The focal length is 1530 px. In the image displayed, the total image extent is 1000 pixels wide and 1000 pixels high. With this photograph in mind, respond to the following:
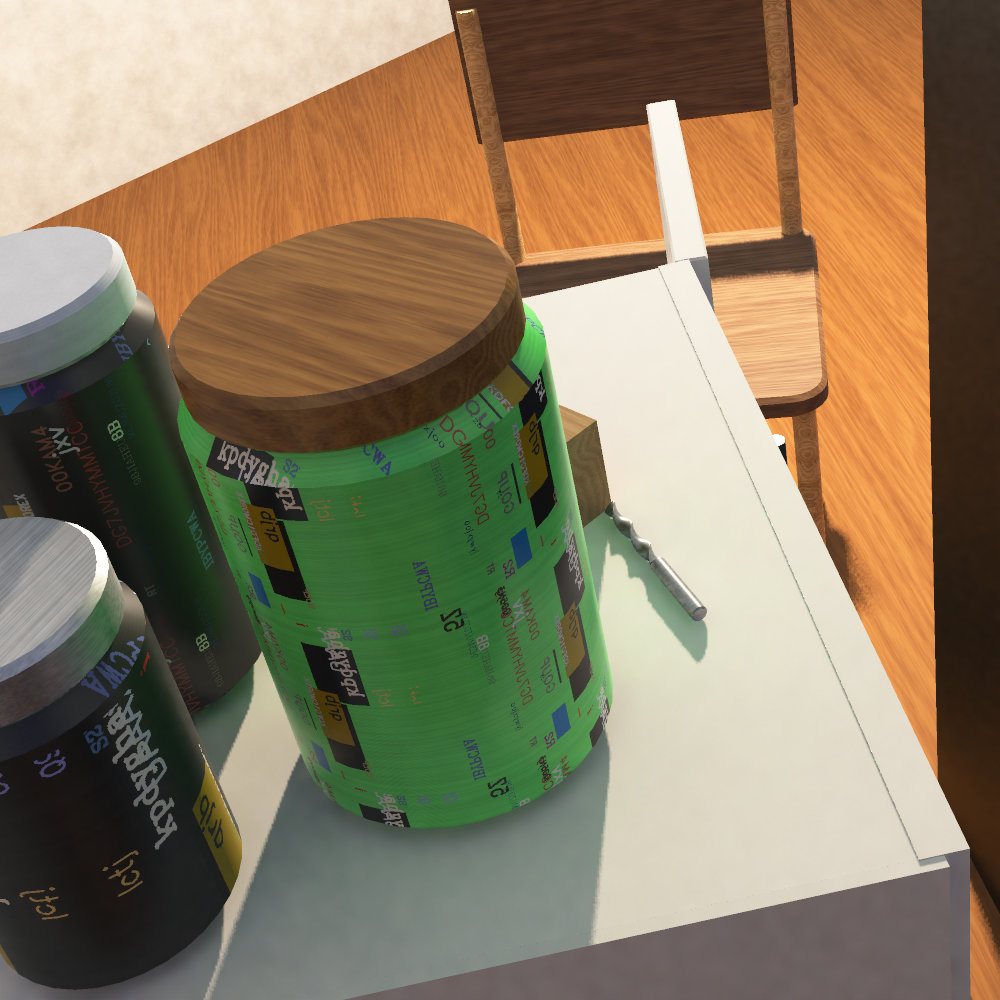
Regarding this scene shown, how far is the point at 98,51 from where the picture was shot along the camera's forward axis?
3.635m

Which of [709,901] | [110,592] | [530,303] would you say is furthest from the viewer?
[530,303]

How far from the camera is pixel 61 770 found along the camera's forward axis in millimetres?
336

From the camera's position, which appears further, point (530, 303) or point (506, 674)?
point (530, 303)

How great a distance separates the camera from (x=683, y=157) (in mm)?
690

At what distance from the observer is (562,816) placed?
0.399m

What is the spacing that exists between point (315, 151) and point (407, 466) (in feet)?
11.631

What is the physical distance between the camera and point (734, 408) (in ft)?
1.732

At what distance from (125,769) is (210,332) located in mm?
101

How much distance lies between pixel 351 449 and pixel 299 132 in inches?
144.75

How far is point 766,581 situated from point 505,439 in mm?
144

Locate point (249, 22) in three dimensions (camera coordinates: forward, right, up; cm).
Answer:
(384.4, -62.9, 119.8)

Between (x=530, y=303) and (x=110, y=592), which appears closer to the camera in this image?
(x=110, y=592)

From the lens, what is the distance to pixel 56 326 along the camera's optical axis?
37.6 centimetres

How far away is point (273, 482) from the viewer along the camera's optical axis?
0.333 meters

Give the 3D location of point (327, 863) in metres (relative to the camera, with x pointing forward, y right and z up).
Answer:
(0.401, -0.045, -0.095)

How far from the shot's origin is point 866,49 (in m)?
3.617

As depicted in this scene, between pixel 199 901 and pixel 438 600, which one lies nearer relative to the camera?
pixel 438 600

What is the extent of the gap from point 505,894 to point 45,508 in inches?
6.08

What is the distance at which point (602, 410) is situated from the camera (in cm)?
54.3

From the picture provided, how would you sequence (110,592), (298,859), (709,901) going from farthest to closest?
(298,859)
(709,901)
(110,592)

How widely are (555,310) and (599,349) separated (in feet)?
0.123

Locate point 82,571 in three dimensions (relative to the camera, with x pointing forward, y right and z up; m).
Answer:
(0.343, -0.094, -0.016)
